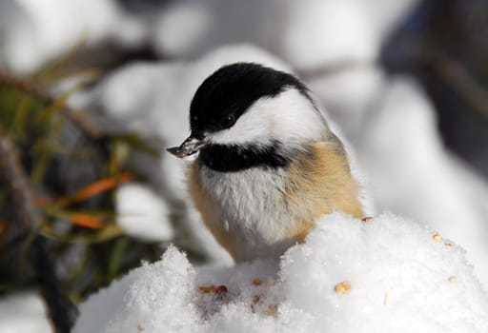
What's the camera's distance to the point at <274, 140>?
About 224 mm from the camera.
In terms of distance from the camera, does the point at <197, 252> exceed the bird? (Y/N)
Y
How far is the point at <408, 260> from me, looking through this camera?
The camera is 177 mm from the point at <408, 260>.
Camera-to-point at <270, 228> range?
Around 217 mm.
Please estimate how far the point at <408, 260> lies from the bird at <262, 162>.
The distance is about 56 mm.
Distance from the point at <270, 228> to the point at <274, 140>?
Roughly 22 mm.
